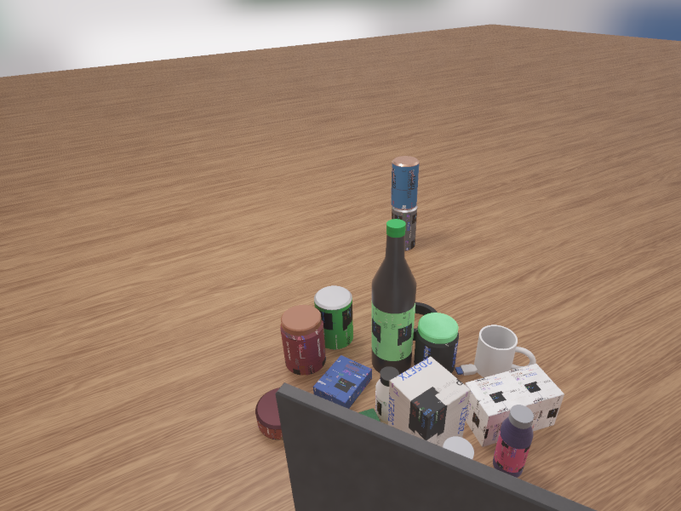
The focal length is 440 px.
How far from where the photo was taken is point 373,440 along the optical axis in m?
0.201

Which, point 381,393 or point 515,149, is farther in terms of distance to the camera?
point 515,149

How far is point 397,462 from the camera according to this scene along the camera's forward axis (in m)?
0.201

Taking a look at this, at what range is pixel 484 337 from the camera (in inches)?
32.69

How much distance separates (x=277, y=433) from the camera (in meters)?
0.707

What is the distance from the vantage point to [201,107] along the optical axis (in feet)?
8.577

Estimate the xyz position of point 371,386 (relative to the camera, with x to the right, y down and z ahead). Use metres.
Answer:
(0.056, 0.237, 0.808)

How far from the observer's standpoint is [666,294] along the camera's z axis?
3.276ft

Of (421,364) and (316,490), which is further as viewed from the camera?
(421,364)

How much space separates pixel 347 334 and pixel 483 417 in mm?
299

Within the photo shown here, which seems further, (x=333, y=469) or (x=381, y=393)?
(x=381, y=393)

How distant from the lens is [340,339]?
2.857 ft

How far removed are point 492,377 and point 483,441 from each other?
0.098 meters

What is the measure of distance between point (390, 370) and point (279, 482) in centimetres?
23.4

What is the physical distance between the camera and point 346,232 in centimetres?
129.3

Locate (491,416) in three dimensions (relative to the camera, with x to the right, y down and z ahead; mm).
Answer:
(224, 237, 658)

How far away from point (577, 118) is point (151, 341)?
2.137m
